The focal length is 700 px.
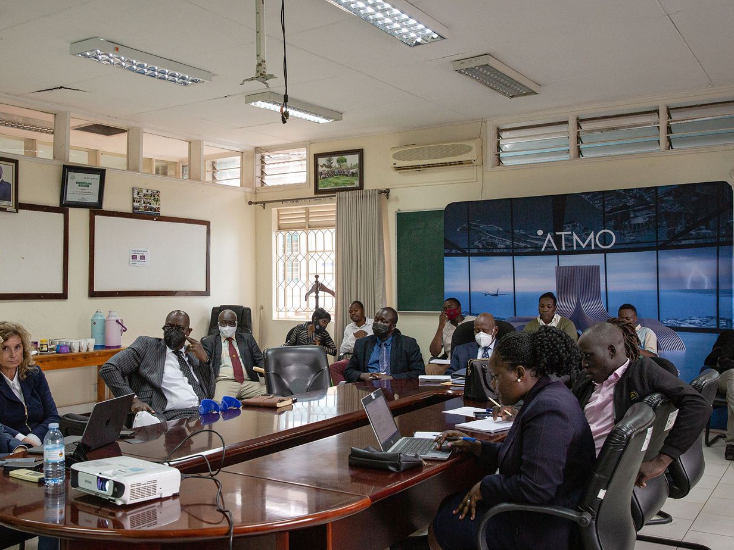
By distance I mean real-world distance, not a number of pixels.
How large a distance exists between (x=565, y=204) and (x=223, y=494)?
219 inches

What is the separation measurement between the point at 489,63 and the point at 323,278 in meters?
4.02

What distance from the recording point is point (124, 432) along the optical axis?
3.14 metres

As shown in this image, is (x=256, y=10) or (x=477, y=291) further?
(x=477, y=291)

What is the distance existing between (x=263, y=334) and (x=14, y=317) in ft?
11.3

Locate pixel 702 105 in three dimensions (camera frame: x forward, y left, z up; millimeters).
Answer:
(6619, -3125, 1589)

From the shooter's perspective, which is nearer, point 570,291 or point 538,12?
point 538,12

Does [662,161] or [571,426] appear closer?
[571,426]

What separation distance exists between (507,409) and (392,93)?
149 inches

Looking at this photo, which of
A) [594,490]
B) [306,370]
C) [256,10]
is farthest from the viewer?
[306,370]

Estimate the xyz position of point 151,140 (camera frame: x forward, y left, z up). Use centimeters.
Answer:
(817, 257, 161)

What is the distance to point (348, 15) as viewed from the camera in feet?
15.2

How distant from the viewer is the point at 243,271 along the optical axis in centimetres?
908

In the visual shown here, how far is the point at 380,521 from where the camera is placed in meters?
3.15

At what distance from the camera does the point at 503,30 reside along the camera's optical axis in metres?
5.00

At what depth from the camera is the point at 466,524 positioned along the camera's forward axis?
2518mm

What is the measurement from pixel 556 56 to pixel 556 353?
3.76m

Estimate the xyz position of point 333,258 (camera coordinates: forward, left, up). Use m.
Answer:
(8.82, 0.42, 0.22)

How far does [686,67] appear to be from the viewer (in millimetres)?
5903

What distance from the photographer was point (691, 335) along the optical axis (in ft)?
21.2

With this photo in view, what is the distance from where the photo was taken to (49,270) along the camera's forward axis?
6.72 m

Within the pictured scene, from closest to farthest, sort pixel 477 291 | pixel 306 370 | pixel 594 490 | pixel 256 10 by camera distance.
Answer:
pixel 594 490 < pixel 256 10 < pixel 306 370 < pixel 477 291

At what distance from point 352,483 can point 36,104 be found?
228 inches
